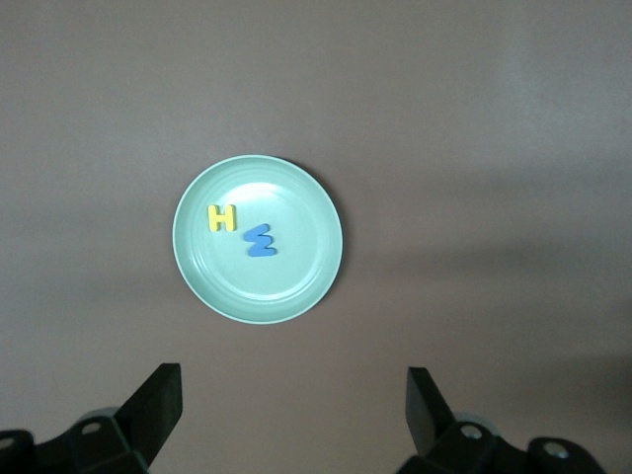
(1) How far is the yellow letter @ (215, 217) laterally from where the fingertips are in centimetres? Roughly is fine.
Solution: 11 centimetres to the left
(2) Would a move to the left bring the gripper in line with the mint green plate @ (264, 278)? (yes/no)
Solution: Yes
